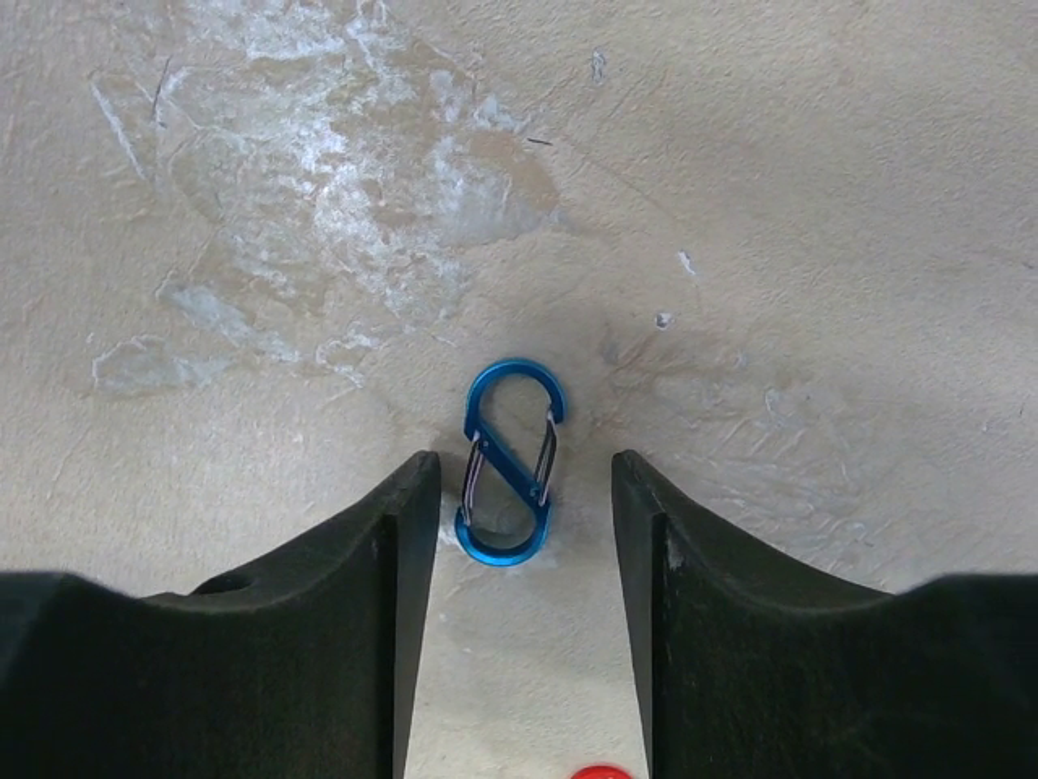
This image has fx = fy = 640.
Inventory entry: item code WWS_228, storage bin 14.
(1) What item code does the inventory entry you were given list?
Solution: The item code is WWS_228.
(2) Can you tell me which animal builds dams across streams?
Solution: The beaver
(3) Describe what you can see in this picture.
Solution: A blue S-shaped clip with metal wire gates lies on a scuffed beige surface between two black gripper fingers, with part of a red object at the bottom edge.
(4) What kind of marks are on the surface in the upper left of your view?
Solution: Whitish, scuffed patches
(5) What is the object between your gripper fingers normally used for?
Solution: Clipping things like keys together
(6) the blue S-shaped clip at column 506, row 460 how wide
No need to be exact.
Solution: 2 cm.
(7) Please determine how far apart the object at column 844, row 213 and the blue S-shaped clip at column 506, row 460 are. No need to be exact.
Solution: 9 cm.
